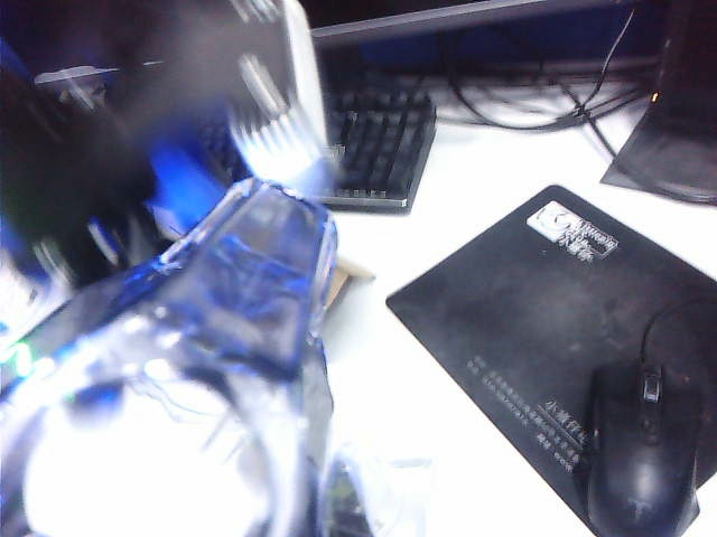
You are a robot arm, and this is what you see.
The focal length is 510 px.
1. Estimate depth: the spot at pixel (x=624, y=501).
About 30cm
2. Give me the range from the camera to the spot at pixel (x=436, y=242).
About 48cm
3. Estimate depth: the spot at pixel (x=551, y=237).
About 46cm
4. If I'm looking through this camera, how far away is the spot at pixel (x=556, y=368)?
About 38cm
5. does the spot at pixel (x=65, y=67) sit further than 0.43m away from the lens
Yep
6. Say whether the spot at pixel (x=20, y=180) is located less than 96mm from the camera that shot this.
Nope
